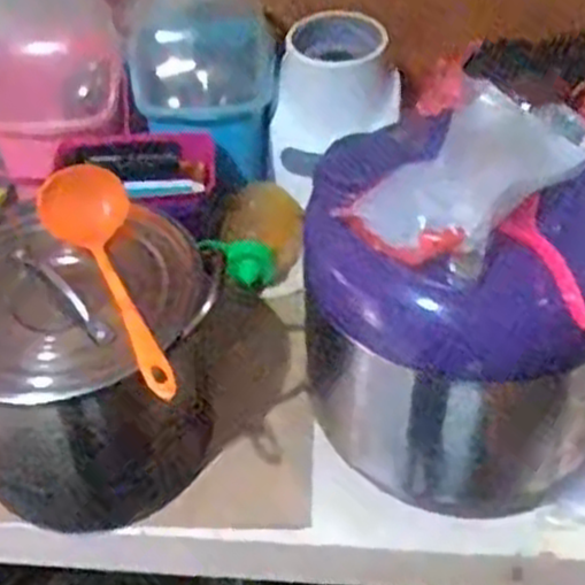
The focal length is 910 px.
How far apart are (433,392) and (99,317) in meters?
0.271

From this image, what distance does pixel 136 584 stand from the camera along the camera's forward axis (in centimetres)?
127.1

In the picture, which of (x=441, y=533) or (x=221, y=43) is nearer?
(x=441, y=533)

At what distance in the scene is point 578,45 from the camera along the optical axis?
1041 mm

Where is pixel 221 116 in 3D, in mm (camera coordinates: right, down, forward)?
(-80, -198, 1011)

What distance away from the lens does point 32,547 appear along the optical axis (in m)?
0.854

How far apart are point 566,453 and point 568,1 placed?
55.6 cm

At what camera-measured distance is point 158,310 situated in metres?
0.730

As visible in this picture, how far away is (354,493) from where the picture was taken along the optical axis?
0.823 metres

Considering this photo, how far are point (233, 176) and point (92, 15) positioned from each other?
0.241m

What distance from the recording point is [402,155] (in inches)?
27.24

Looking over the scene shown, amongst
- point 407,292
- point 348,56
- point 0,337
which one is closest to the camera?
point 407,292

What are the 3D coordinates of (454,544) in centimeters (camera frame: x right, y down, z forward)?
(13.9, 21.6, 79.0)

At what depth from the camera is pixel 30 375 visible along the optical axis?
0.694m

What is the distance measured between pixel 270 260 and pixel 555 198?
383 millimetres

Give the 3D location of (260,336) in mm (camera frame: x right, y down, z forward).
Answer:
(-33, 44, 930)

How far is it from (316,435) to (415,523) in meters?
0.119

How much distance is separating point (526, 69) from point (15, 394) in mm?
702

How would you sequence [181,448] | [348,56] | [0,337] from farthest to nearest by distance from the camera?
1. [348,56]
2. [181,448]
3. [0,337]

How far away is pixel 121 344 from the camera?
0.704 meters

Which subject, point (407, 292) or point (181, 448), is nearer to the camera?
point (407, 292)

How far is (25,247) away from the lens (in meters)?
0.778

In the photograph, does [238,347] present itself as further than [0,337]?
Yes
